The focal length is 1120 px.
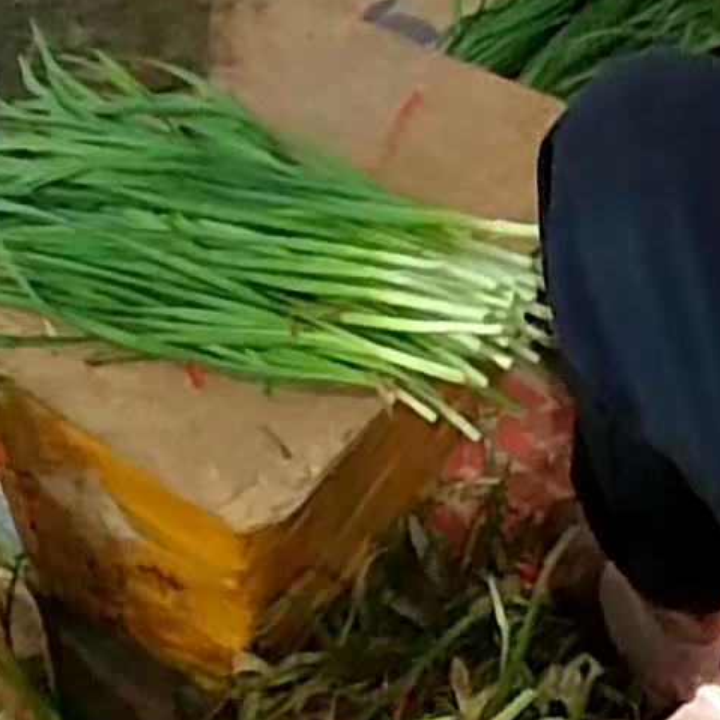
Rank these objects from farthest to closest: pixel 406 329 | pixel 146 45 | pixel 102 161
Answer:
pixel 146 45, pixel 102 161, pixel 406 329

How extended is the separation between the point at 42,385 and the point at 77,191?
14.8cm

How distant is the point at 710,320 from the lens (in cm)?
60.7

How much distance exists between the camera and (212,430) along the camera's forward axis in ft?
2.20

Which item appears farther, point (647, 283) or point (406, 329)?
point (406, 329)

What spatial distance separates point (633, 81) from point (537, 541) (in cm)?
49.3

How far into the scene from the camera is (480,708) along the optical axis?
63.7cm

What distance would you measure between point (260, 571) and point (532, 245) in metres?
0.28

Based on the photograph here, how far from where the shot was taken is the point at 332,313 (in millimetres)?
695

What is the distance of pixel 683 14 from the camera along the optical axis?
1.25m

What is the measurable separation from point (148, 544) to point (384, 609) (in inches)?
10.26

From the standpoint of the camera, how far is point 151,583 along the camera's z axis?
789mm

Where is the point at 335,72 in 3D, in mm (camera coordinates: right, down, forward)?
(-20, -235, 923)

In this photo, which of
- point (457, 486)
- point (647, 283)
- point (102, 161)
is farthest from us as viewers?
point (457, 486)

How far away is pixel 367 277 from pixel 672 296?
18.3 centimetres

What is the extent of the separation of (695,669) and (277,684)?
11.49 inches

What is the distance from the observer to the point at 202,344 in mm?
696

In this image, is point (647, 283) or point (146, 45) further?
point (146, 45)

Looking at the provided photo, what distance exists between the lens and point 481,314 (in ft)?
2.23

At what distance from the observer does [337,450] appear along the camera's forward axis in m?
0.67

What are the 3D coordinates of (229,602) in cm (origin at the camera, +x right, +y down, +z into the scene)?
(-8.9, 16.4, 75.1)

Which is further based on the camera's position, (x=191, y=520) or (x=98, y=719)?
(x=98, y=719)

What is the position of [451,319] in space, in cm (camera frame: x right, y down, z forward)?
(5.5, -2.4, 68.2)
